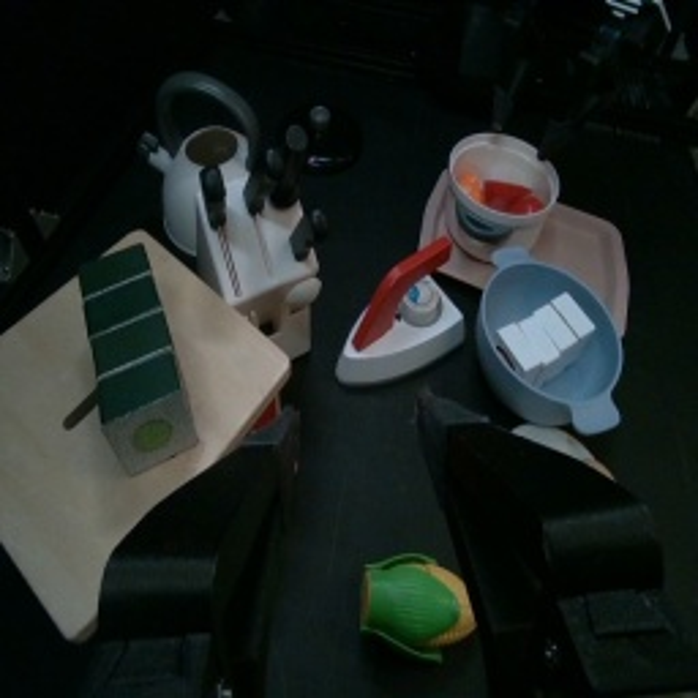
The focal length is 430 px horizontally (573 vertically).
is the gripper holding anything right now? No, it's open and empty.
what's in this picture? A dark surface with toy kitchen items on it, including a kettle, a knife block, an iron, a wooden board, a blue bowl and a corn cob, with two black gripper fingers in front.
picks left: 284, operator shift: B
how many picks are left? 284 picks
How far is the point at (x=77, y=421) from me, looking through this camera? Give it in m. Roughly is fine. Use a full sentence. In camera coordinates, the point at (x=77, y=421) has a depth of 0.28 m.
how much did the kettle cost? Can't tell from the photo.
